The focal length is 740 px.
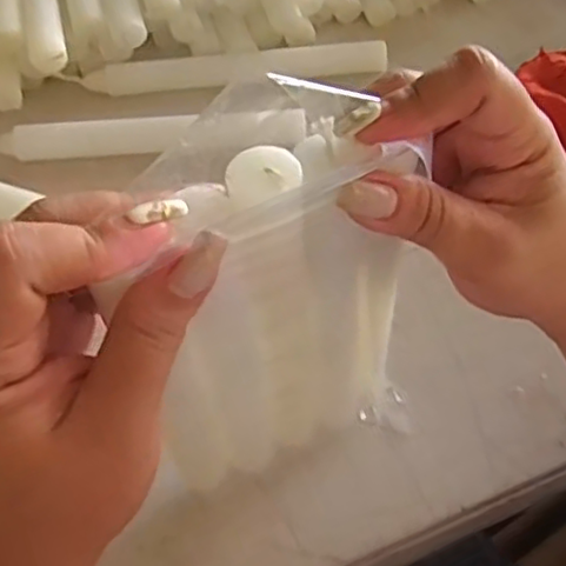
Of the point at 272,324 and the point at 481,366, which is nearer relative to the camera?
the point at 272,324

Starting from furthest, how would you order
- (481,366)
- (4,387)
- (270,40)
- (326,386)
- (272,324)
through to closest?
1. (270,40)
2. (481,366)
3. (326,386)
4. (272,324)
5. (4,387)

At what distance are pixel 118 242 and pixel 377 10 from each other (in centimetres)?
42.3

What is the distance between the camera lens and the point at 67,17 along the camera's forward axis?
1.662 feet

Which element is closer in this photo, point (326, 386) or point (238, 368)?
point (238, 368)

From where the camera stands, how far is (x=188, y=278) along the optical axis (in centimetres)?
20.7

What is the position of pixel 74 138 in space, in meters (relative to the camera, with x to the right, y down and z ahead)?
(-0.133, -0.095, 0.495)

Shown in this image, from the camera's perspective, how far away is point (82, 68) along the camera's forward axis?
528 mm

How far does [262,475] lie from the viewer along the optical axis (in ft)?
1.249

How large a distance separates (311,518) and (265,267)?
17.3 cm

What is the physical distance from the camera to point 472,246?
23.8cm

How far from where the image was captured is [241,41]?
533 mm

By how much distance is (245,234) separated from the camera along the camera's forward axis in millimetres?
231

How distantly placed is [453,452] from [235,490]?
0.367 feet

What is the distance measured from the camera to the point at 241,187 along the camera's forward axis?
0.712ft

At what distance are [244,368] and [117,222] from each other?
4.08 inches

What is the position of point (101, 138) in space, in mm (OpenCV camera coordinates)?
(-117, -96, 498)

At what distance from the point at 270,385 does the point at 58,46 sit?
0.291 meters

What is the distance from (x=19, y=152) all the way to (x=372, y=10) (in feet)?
0.903

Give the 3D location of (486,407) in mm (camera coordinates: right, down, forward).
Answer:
(110, 67, 399)

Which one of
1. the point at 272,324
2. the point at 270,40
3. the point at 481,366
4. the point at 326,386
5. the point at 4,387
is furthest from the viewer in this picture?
the point at 270,40

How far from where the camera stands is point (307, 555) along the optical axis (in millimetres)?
370
